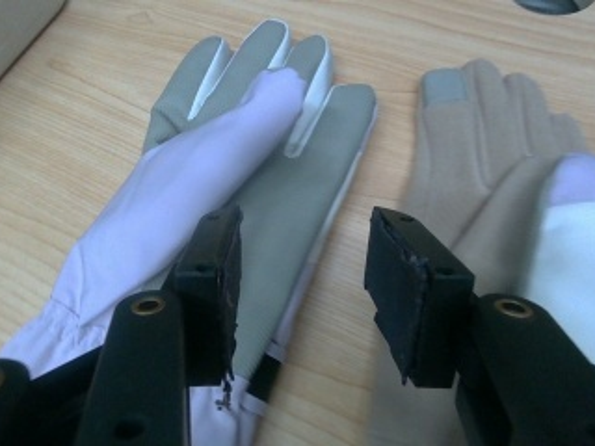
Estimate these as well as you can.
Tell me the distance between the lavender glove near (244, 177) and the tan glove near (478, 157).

The 3D distance between the lavender glove near (244, 177) and the tan glove near (478, 157) comes to 0.110 m.

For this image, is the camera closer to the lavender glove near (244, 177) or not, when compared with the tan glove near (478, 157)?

Yep.

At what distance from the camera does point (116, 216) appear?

From the lens, point (116, 216) is about 0.164 m away.

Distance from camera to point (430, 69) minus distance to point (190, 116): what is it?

Subtracting the depth of point (190, 116) from that of point (430, 69) gives 0.032 m.

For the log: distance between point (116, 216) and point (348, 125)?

Going straight from point (116, 216) to point (348, 125) covers 0.117 m.

